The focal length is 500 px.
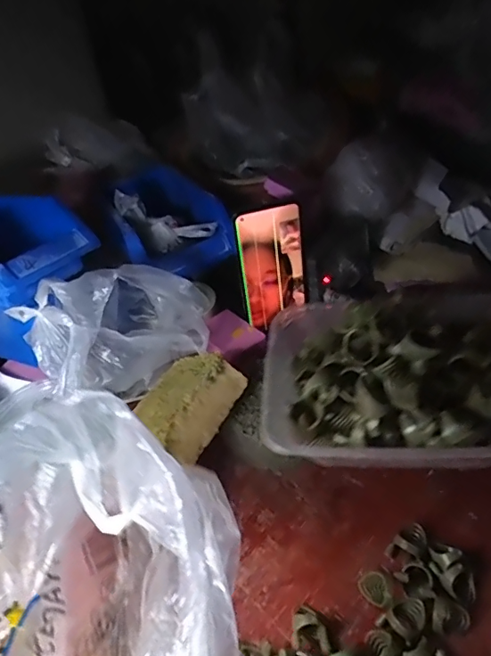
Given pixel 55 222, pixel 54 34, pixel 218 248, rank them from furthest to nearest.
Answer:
pixel 54 34, pixel 218 248, pixel 55 222

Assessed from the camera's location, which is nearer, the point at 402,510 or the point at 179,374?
the point at 402,510

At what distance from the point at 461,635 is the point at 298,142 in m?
0.564

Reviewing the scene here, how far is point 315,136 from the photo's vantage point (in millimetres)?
673

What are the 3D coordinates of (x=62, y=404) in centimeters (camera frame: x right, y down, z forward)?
(-10.5, 4.4, 29.0)

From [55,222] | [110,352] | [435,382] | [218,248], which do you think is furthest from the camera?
[218,248]

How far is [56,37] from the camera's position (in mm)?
1182

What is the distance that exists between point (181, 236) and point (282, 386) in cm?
32.0

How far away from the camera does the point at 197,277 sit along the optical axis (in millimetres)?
624

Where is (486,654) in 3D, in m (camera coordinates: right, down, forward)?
(0.160, 0.217, 0.341)

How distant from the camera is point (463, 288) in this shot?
2.149 feet

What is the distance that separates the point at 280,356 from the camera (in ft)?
1.155

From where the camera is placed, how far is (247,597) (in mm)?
385

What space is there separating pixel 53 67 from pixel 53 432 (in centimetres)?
120.4

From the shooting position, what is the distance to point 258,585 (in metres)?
0.390

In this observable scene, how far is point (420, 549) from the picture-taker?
1.260ft

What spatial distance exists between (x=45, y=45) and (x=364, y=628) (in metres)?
1.334

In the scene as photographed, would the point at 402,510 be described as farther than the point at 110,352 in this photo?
No

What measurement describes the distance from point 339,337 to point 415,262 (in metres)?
0.390

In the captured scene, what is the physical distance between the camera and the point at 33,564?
29.1cm

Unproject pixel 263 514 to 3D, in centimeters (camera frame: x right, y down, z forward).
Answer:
(1.5, 16.0, 43.5)

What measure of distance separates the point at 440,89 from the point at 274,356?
58.6 cm

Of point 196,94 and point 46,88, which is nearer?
point 196,94
